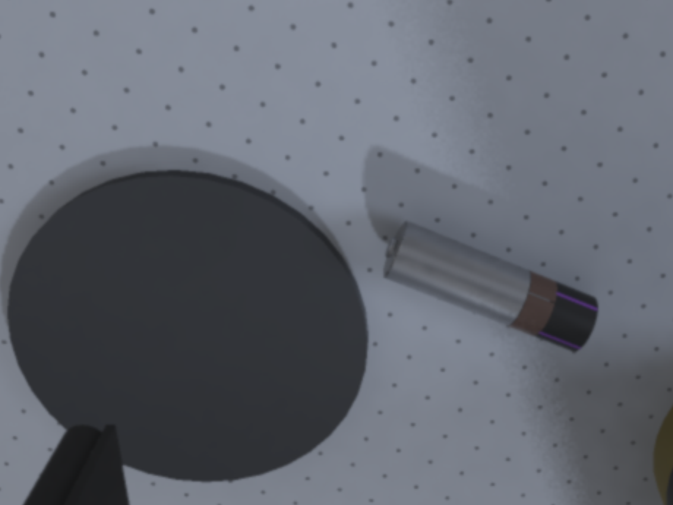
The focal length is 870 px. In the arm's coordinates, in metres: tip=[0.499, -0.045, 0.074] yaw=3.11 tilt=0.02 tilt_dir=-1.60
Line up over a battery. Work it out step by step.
Battery: at (490, 287)
Spot straight below the gripper: (457, 228)
Gap right in the picture ≈ 0.007 m
Gap up in the picture ≈ -0.008 m
Picture right, in the arm's axes = (cos(yaw), sin(yaw)) = (cos(3.11), sin(3.11)) = (-1.000, 0.032)
Picture up, in the arm's axes = (-sin(yaw), cos(yaw)) = (-0.032, -1.000)
Move = gap right × picture right + gap up × picture up = 0.007 × (-1.000, 0.032) + (-0.008) × (-0.032, -1.000) = (-0.007, 0.008) m
New position = tip + move = (0.499, -0.045) + (-0.007, 0.008) = (0.492, -0.037) m
Length of the move = √((-0.007)² + 0.008²) = 0.011 m
Lined up already (within 0.02 m)? 0.011 < 0.02, so yes
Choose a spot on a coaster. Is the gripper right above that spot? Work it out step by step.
Coaster: at (189, 324)
Spot straight below the gripper: (457, 228)
Gap right in the picture ≈ -0.064 m
Gap up in the picture ≈ -0.024 m
Picture right, in the arm's axes = (cos(yaw), sin(yaw)) = (cos(3.11), sin(3.11)) = (-1.000, 0.032)
Picture up, in the arm's axes = (-sin(yaw), cos(yaw)) = (-0.032, -1.000)
Move = gap right × picture right + gap up × picture up = -0.064 × (-1.000, 0.032) + (-0.024) × (-0.032, -1.000) = (0.065, 0.022) m
New position = tip + move = (0.499, -0.045) + (0.065, 0.022) = (0.564, -0.023) m
Length of the move = √(0.065² + 0.022²) = 0.069 m
Lined up (within 0.02 m)? 0.069 ≥ 0.02, so no
